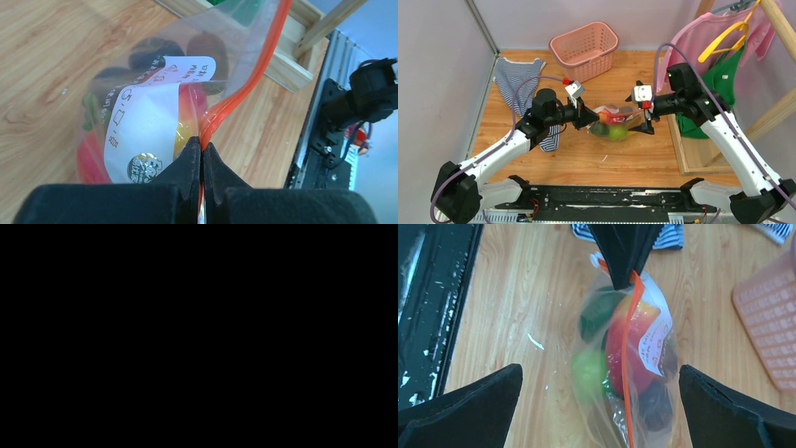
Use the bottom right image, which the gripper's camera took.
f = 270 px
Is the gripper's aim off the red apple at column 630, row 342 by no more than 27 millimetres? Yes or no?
no
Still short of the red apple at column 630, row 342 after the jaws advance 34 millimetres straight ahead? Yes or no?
yes
